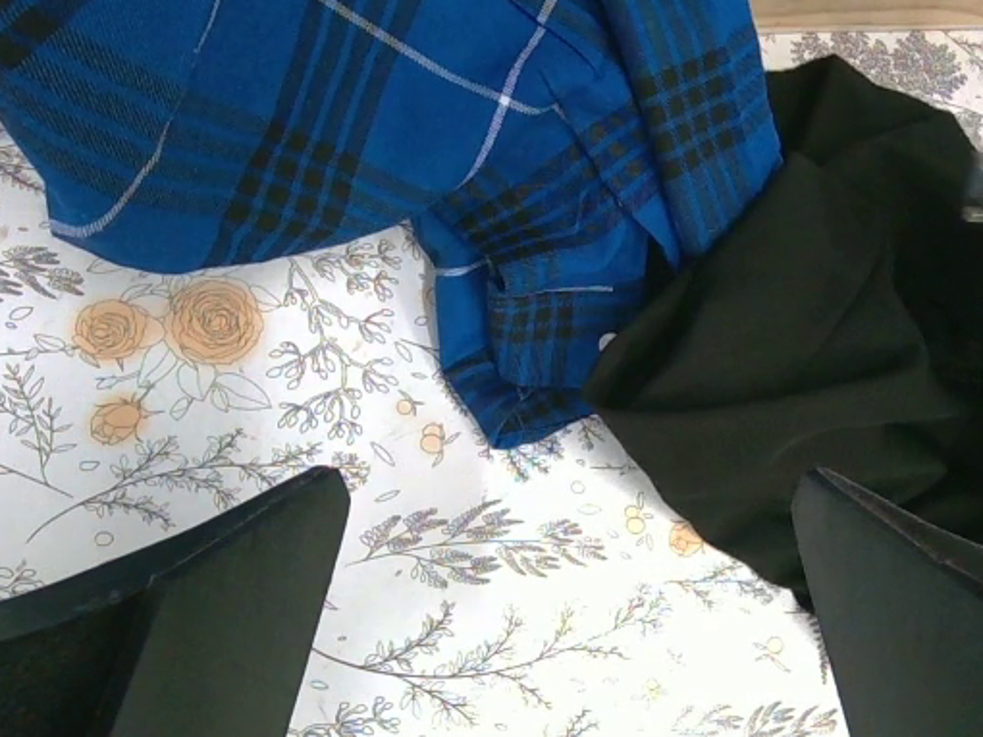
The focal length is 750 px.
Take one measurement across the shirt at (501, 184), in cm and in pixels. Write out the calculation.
True size ~ 24.0 cm
Edge pixels: (47, 184), (762, 184)
Size in pixels = 762 - 47 = 715 px
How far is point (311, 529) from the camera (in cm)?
13.3
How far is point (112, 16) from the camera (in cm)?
15.6
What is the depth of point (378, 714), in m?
0.305
